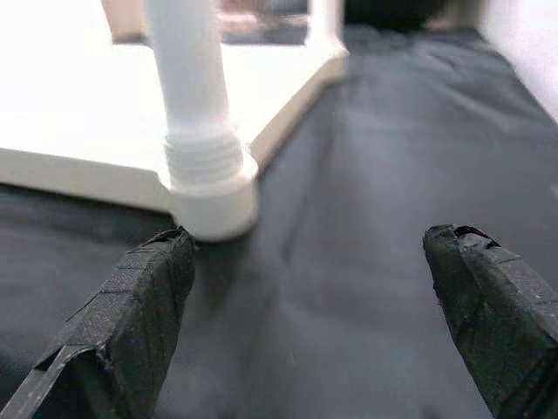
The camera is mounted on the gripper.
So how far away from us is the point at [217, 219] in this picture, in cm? Looks like 19.7 cm.
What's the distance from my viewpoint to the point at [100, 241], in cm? 20.7 cm from the camera.
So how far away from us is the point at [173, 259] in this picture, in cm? Depth: 8.8 cm.
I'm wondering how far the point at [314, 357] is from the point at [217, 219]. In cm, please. Looks like 9.0 cm.
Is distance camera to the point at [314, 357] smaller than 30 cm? Yep
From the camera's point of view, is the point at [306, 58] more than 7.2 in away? Yep
